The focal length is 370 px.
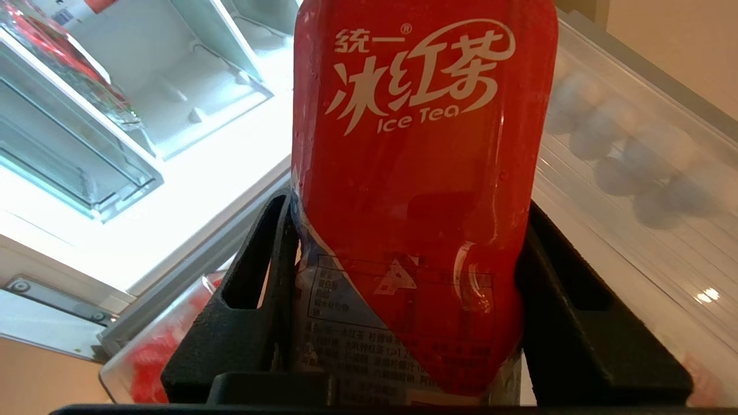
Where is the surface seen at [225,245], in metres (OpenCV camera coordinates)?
(-0.149, 0.040, 0.384)

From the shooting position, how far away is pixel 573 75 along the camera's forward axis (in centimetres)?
31.0

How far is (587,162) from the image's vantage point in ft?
1.159

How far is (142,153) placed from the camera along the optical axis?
1.604 ft

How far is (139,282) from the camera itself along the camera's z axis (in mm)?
426

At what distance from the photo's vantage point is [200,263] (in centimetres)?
38.0

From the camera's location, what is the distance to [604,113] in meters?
0.306

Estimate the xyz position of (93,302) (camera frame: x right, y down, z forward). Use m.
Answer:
(-0.298, 0.104, 0.399)

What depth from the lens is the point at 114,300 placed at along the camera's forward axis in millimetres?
414

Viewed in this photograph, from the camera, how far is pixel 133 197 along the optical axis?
503 millimetres

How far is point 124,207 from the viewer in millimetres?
497
